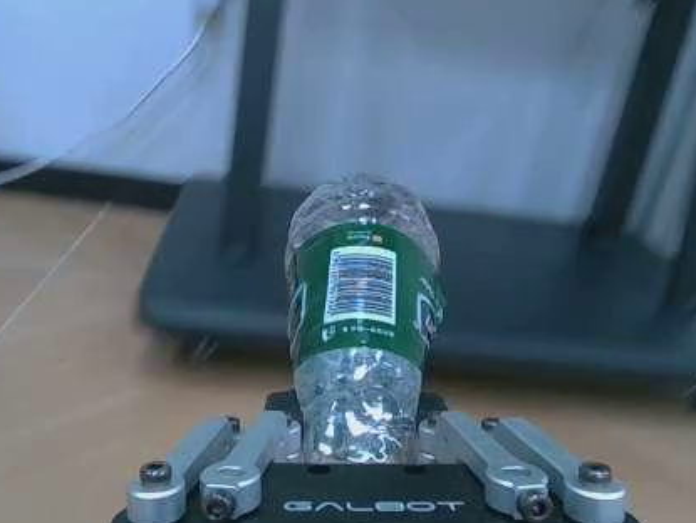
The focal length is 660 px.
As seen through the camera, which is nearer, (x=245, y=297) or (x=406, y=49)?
(x=245, y=297)

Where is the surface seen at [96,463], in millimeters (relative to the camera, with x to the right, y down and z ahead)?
(-200, 160, 511)

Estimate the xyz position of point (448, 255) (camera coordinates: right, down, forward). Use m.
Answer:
(0.123, -0.007, 0.819)

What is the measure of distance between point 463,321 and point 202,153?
20.98 inches

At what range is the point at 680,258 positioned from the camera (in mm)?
772

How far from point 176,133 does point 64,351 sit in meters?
0.450

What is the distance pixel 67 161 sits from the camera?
0.995m

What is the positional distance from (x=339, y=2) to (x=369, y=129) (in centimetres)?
18.9

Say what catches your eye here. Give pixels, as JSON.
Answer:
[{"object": "bottle", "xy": [361, 292]}]

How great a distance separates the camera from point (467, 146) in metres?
1.025

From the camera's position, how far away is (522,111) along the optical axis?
3.312 ft

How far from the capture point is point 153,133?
98.8 centimetres

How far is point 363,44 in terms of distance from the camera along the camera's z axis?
95.6 cm

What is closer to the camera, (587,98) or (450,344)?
(450,344)

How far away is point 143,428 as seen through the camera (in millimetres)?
561

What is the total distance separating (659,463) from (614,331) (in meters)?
0.136

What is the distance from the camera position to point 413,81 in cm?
98.1
